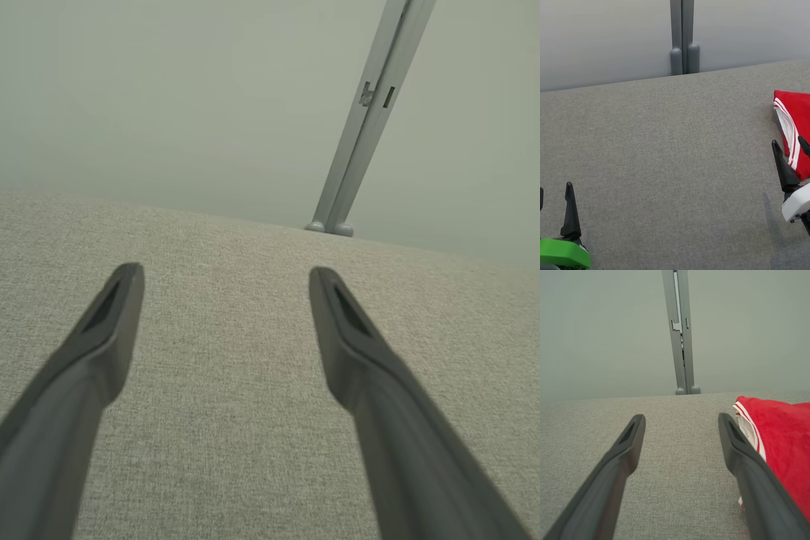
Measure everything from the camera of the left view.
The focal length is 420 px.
- Is the camera more than 250 mm away from the point at (77, 3)?
= Yes.
- Need the camera-distance difference: the point at (323, 73) minus the point at (414, 277). Measure in mm. Leave out the unit.
= 227
- What's the range from the camera to the point at (248, 103), in mm? Leave out the unit.
= 629
- Guess how far the point at (212, 184) is from the lens. Measure in mm. Leave out the unit.
= 691
